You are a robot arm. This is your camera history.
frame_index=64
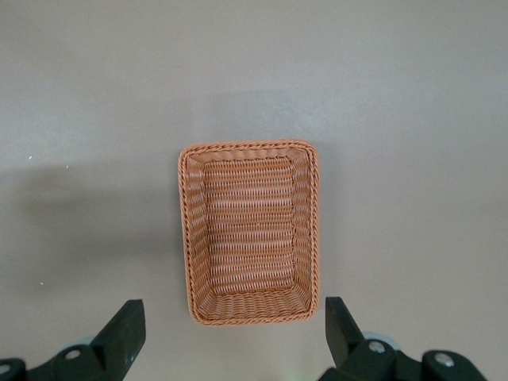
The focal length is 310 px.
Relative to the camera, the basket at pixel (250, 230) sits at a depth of 60.4cm.
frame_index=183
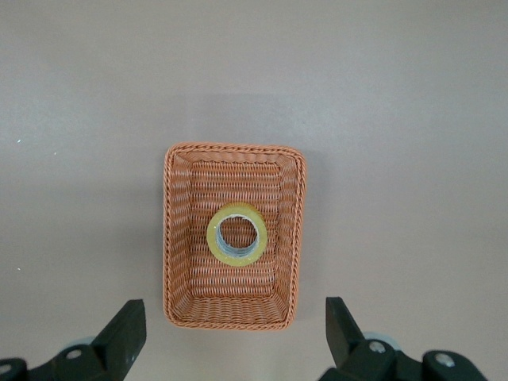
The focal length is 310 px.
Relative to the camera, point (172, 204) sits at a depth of 54.1cm.
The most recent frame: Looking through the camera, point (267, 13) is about 54.2cm away.
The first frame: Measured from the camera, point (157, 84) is 56.2cm away.
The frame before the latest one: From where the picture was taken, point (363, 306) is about 63.3cm away.
